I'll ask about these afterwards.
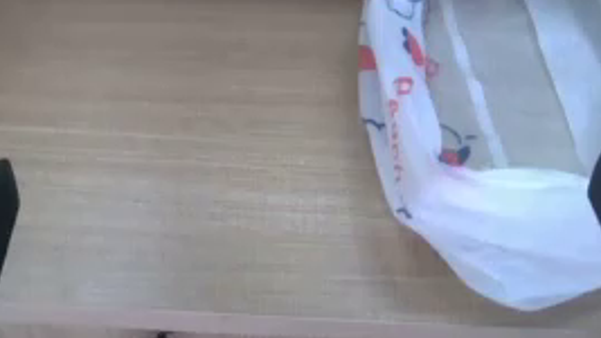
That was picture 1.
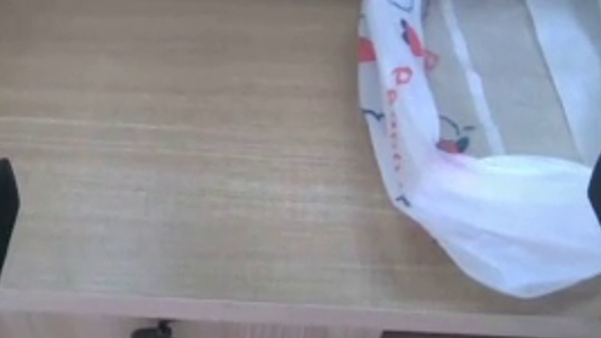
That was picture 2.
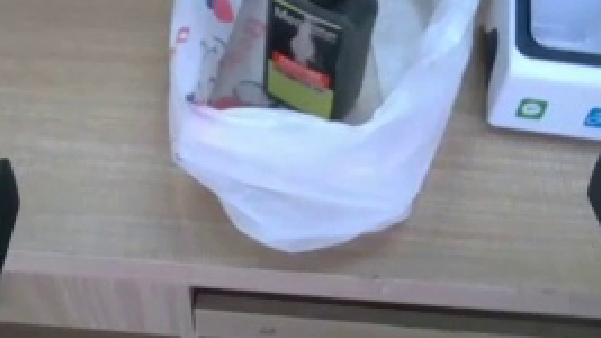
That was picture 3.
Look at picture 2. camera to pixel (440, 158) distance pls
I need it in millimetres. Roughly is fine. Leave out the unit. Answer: 399
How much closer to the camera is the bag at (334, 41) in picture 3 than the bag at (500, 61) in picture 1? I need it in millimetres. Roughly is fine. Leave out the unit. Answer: 109
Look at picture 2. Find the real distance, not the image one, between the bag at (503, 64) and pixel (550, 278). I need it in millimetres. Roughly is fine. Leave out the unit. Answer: 196
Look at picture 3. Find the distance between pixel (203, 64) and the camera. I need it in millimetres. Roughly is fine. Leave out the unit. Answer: 441
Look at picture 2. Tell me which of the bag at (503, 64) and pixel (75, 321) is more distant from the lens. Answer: bag at (503, 64)
